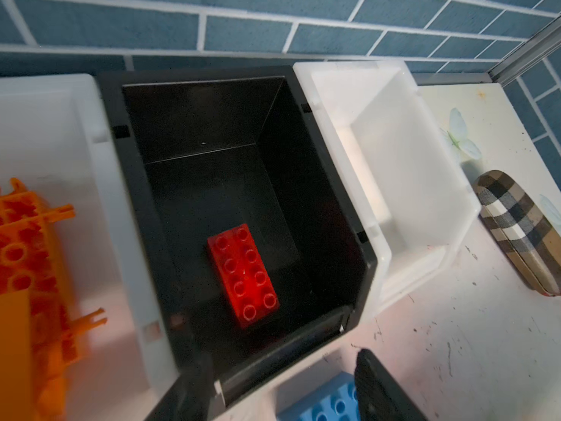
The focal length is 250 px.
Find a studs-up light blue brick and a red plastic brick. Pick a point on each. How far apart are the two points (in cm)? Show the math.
Studs-up light blue brick: at (330, 402), depth ≈ 17.9 cm
Red plastic brick: at (234, 252), depth ≈ 18.5 cm
Difference in the image plane ≈ 11.9 cm
Depth difference = 18.5 - 17.9 = 0.6 cm
Distance = √(difference in the image plane² + depth difference²) = √(11.9² + 0.6²) = 11.9 cm
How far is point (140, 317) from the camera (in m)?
0.107
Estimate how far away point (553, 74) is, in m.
0.447
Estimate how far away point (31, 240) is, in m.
0.151
